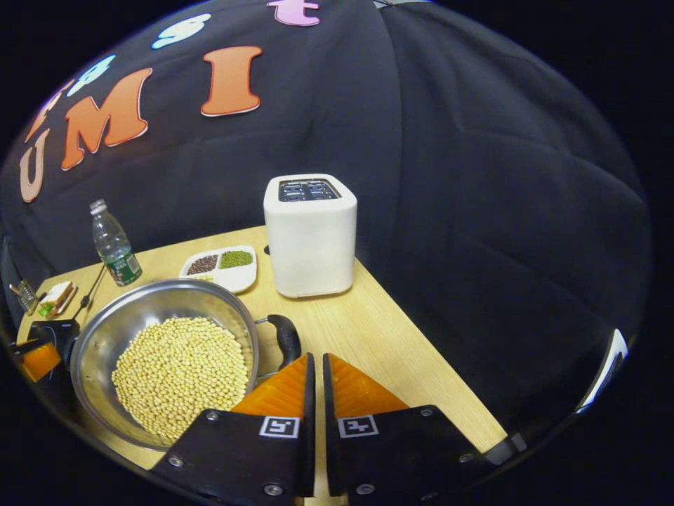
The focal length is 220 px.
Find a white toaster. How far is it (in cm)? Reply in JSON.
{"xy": [309, 201], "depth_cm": 27.2}
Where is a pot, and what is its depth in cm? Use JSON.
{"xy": [159, 301], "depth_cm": 26.3}
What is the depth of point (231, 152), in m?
0.524
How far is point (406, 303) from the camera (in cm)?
75.9
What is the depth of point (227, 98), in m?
0.429
